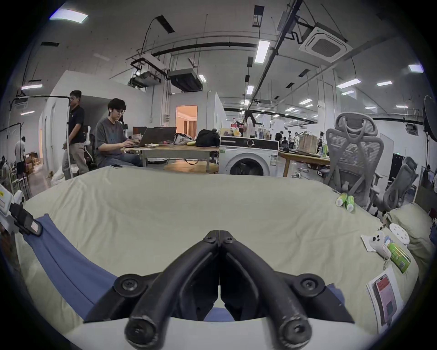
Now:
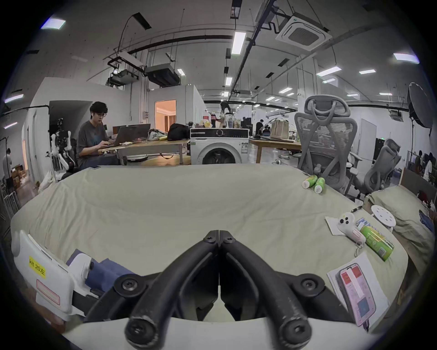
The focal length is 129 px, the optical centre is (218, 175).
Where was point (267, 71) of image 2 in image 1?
[287, 82]
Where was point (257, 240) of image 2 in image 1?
[313, 258]
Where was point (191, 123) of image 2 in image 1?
[215, 130]
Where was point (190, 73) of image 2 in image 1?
[211, 79]
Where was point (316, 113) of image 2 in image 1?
[348, 130]
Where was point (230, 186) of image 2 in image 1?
[272, 202]
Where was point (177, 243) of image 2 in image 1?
hidden
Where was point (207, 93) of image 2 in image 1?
[227, 100]
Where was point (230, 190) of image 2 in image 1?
[274, 206]
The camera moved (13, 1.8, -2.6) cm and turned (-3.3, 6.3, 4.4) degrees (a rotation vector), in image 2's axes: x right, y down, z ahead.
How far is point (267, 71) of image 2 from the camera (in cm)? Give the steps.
Same point in image 1: (287, 82)
Lens distortion: too large to triangulate
Depth ≈ 585.2 cm
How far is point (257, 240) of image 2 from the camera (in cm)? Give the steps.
Same point in image 1: (313, 258)
Lens distortion: too large to triangulate
Depth ≈ 28.7 cm
